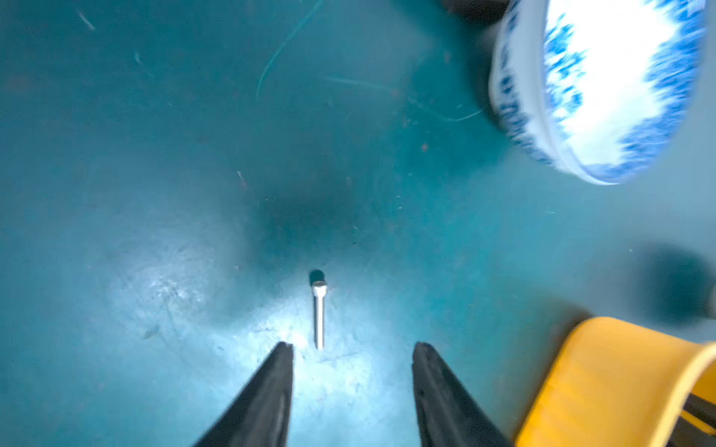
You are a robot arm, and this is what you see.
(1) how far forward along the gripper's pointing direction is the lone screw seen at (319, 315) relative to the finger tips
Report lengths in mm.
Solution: 36mm
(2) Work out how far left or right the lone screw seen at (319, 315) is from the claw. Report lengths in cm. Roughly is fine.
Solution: left 2cm
